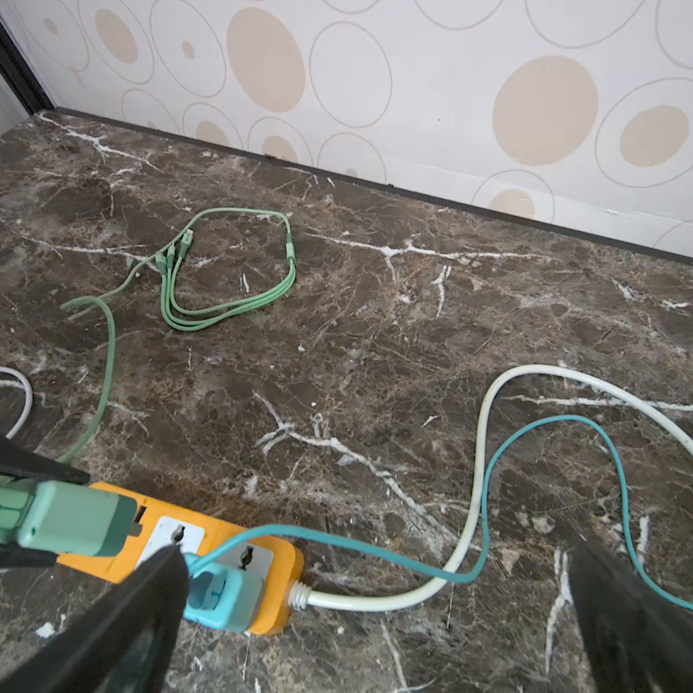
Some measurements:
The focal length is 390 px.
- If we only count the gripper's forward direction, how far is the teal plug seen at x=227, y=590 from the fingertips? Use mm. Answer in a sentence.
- The approach-axis offset between the TCP and the teal plug seen at x=227, y=590 is 63 mm.
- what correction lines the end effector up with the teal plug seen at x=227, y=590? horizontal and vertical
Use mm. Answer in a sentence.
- Getting the TCP in line with the teal plug seen at x=227, y=590 takes 76 mm left and 108 mm down.
